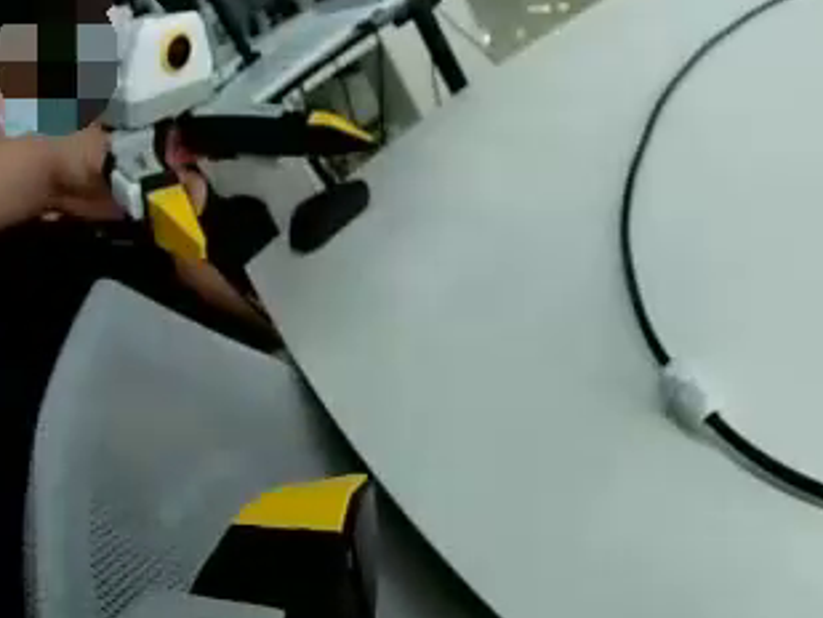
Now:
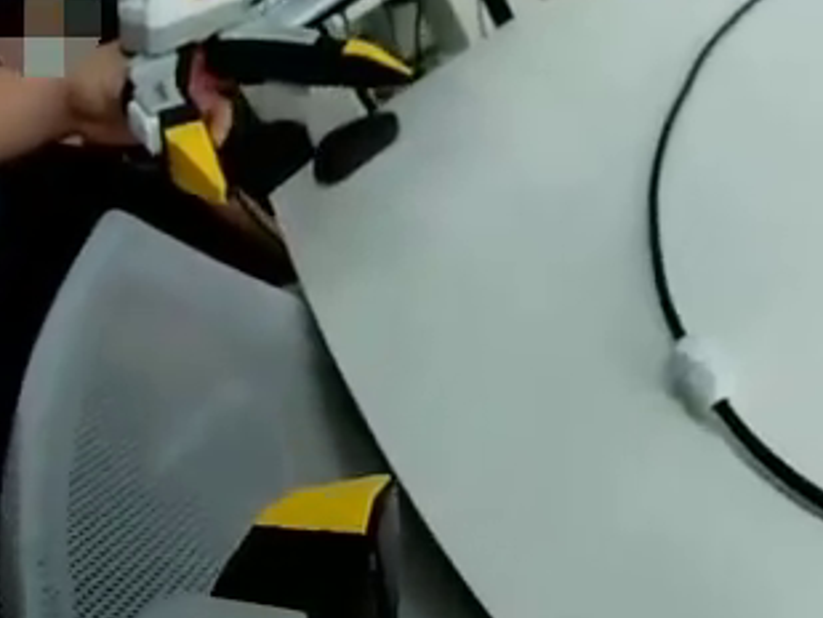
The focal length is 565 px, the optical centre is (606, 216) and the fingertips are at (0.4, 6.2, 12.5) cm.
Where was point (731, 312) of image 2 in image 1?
[708, 337]
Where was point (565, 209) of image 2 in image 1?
[543, 258]
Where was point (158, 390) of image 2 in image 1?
[163, 454]
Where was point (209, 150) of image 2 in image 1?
[190, 214]
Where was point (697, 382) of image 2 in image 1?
[688, 400]
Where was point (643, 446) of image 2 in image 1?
[638, 464]
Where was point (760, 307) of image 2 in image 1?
[736, 330]
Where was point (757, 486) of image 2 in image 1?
[756, 488]
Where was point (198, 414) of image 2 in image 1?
[204, 477]
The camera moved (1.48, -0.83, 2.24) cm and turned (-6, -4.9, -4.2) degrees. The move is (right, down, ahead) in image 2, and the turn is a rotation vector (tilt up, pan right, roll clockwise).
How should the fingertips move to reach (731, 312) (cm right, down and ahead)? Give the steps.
In image 1: (708, 337)
Lens distortion: small
Corrected for the turn = (708, 337) rotated by (6, 4.9, 4.2) degrees = (749, 287)
Shift in y = 287 − 312 = -25 px
Pixels from centre = 287 − 216 = 71 px
Depth = (focal length × move down − pixels from centre × move ahead) ÷ shift = (565 × (-0.83) − 71 × 2.24) ÷ (-25) = (-468.95 − 159.04) ÷ (-25) = -627.99 ÷ (-25) = 25.1 cm
Right of the camera ≈ 5.7 cm
Down from the camera ≈ 4.4 cm
Offset = (right, down, depth) − fingertips = (5.7, 4.4, 25.1) − (0.4, 6.2, 12.5) = (5.3, -1.8, 12.6) cm
Would closing now pinch that exact spot? no
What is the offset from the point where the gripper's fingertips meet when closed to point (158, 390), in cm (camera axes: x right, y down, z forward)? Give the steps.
In image 1: (163, 454)
Lens distortion: large, but it mostly cancels out here
Corrected for the turn = (163, 454) rotated by (6, 4.9, 4.2) degrees = (237, 347)
Shift in x = 237 − 158 = 79 px
Pixels from centre = 237 − 606 = -369 px
Depth = (focal length × move right − pixels from centre × move ahead) ÷ shift = (565 × 1.48 − (-369) × 2.24) ÷ 79 = (836.2 − (-826.56)) ÷ 79 = 1662.76 ÷ 79 = 21.0 cm
Right of the camera ≈ -22.9 cm
Down from the camera ≈ 8.8 cm
Offset = (right, down, depth) − fingertips = (-22.9, 8.8, 21.0) − (0.4, 6.2, 12.5) = (-23.3, 2.6, 8.5) cm
Would closing now pinch that exact spot? no
